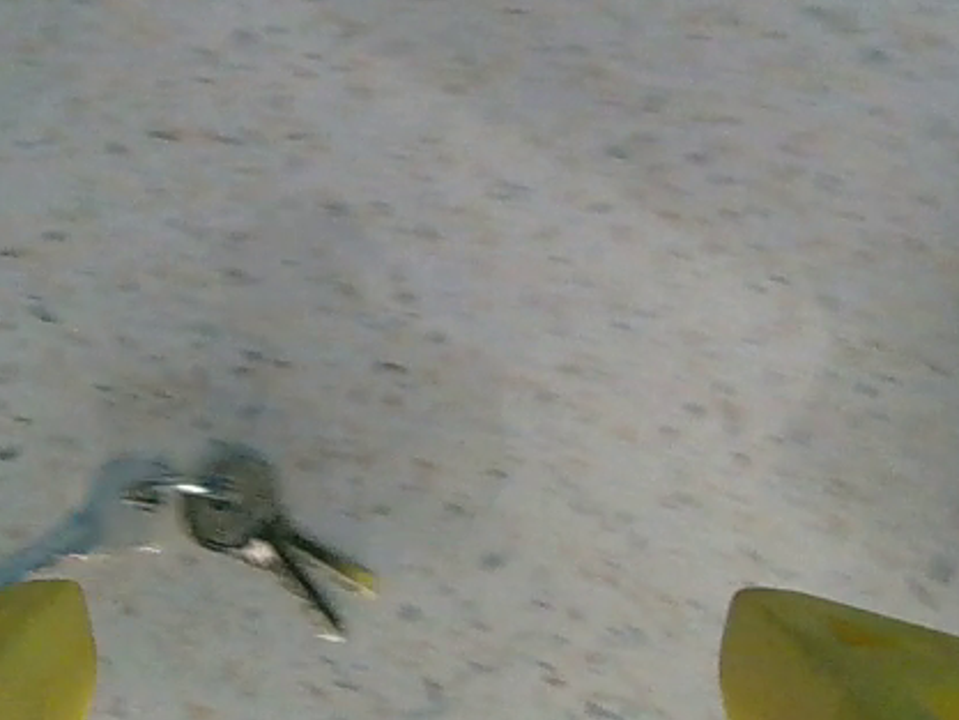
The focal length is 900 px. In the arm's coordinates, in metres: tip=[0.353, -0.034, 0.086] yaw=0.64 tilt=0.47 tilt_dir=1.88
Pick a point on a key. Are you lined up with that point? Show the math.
Key: at (217, 514)
Where the gripper would land: (341, 478)
Offset right in the image ~ -0.023 m
Offset up in the image ~ -0.005 m
Image right, in the arm's axes = (cos(yaw), sin(yaw)) = (cos(0.64), sin(0.64)) = (0.802, 0.597)
Image up, in the arm's axes = (-sin(yaw), cos(yaw)) = (-0.597, 0.802)
Move = offset right * image right + offset up * image up = -0.023 * (0.802, 0.597) + (-0.005) * (-0.597, 0.802) = (-0.015, -0.018) m
New position = tip + move = (0.353, -0.034) + (-0.015, -0.018) = (0.338, -0.052) m
Distance to move = sqrt((-0.015)**2 + (-0.018)**2) = 0.023 m
Lined up (within 0.02 m)? 0.023 >= 0.02, so no
